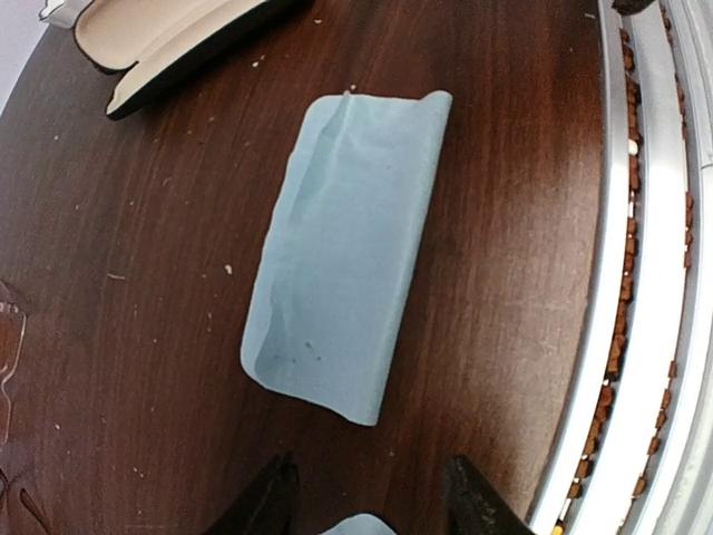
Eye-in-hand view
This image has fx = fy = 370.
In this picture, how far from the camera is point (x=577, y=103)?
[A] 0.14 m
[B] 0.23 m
A
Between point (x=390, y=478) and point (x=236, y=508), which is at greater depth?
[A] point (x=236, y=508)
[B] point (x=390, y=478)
B
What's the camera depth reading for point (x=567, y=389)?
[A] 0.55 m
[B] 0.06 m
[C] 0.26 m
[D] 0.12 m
D
